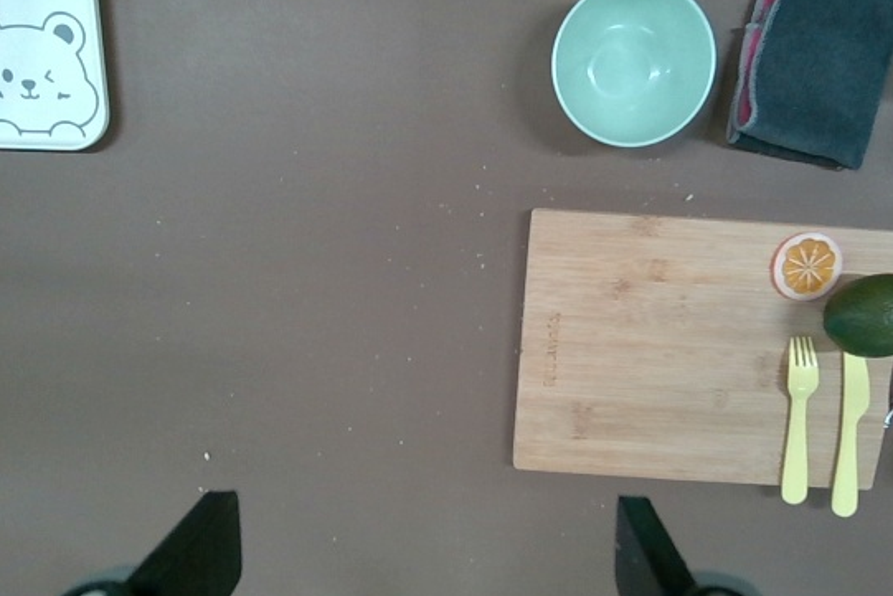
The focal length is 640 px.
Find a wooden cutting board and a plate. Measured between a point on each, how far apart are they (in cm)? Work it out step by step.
Wooden cutting board: at (661, 326), depth: about 55.0 cm
Plate: at (22, 23), depth: about 52.5 cm
Offset in the image plane: about 59.2 cm
Depth offset = 55.0 - 52.5 = 2.5 cm
Straight-line distance = sqrt(offset in the image plane^2 + depth offset^2) = sqrt(59.2^2 + 2.5^2) = 59.3 cm
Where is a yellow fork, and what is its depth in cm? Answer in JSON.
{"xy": [804, 378], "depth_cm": 54.5}
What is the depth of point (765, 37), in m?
0.49
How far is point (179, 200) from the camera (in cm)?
55.6
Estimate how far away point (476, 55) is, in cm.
52.2
